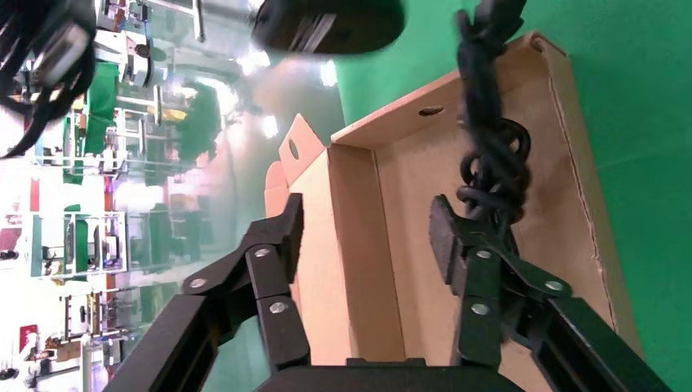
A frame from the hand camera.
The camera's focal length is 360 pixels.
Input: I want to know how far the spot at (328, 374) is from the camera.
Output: 7.2cm.
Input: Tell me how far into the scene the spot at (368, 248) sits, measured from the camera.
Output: 31.7cm.
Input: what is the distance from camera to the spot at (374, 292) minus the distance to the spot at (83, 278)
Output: -492.6cm.
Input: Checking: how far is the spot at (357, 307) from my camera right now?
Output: 30.2cm.
